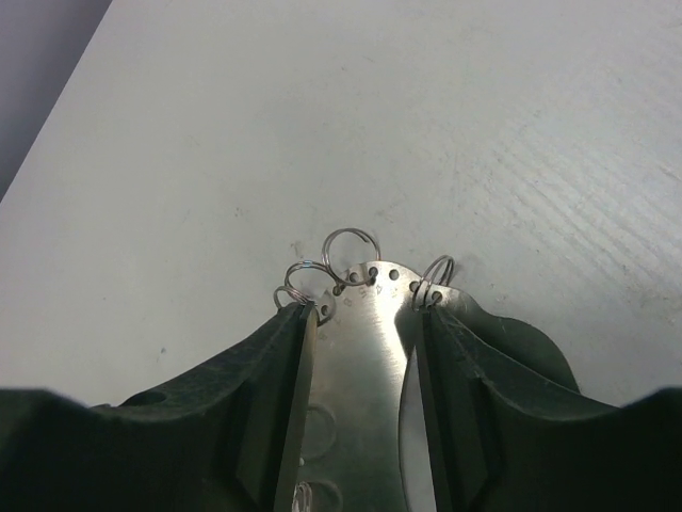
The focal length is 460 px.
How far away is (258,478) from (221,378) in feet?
0.061

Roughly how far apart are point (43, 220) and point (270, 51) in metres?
0.204

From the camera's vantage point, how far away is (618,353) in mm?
136

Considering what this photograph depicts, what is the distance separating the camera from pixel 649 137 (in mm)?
137

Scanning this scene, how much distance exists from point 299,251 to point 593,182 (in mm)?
118

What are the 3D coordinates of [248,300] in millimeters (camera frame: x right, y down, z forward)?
(-42, 20, 218)

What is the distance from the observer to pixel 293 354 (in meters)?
0.117

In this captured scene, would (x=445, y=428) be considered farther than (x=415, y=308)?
No

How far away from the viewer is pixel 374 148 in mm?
190

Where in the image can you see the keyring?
[359,352]

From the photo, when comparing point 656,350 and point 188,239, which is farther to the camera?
point 188,239

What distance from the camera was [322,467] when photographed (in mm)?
188

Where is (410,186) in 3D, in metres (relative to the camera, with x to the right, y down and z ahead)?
(0.028, -0.027, 0.179)

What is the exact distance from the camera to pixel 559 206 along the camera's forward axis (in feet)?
0.490

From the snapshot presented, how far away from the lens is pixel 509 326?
15.4 cm

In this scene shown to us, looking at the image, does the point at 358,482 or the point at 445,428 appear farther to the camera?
the point at 358,482

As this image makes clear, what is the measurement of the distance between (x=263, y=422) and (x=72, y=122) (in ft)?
0.995

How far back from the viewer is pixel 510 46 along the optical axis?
163mm
